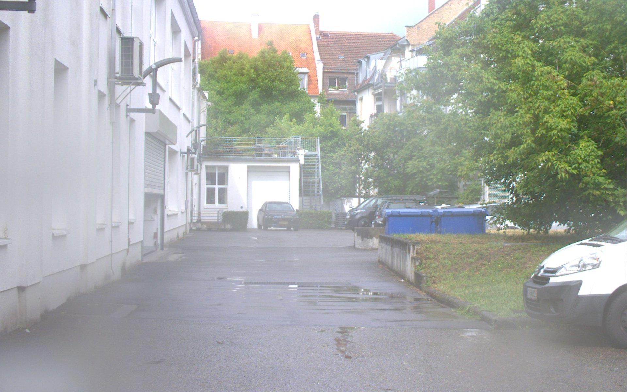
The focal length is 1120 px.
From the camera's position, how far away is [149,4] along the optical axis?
26.8 metres

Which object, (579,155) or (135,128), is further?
(135,128)

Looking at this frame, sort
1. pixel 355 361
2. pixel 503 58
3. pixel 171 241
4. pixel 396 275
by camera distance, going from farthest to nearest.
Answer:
pixel 171 241, pixel 503 58, pixel 396 275, pixel 355 361

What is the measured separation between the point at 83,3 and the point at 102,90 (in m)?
1.68

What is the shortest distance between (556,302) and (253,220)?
41.6m

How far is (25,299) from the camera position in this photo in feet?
40.9

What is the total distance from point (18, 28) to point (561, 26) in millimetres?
13859

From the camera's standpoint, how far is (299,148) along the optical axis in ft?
246

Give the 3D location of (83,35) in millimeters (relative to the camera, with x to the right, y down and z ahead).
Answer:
(-3268, -2225, 16028)

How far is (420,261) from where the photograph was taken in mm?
21690

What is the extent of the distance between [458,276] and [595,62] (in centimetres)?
469

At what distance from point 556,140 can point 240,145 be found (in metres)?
49.3

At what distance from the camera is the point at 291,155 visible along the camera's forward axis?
74.9 m

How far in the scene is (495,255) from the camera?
20.9m

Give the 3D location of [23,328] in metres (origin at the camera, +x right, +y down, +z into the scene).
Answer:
(-3.10, 1.46, 12.05)

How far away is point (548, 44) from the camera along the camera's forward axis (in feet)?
71.6

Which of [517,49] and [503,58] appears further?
[503,58]

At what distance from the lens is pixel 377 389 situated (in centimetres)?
874

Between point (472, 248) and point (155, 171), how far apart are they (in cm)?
942

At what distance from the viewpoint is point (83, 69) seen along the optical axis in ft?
52.4

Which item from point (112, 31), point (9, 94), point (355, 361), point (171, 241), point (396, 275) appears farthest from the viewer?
point (171, 241)

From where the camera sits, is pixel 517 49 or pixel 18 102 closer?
pixel 18 102

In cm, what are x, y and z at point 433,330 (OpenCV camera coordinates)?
(145, 162, 1326)
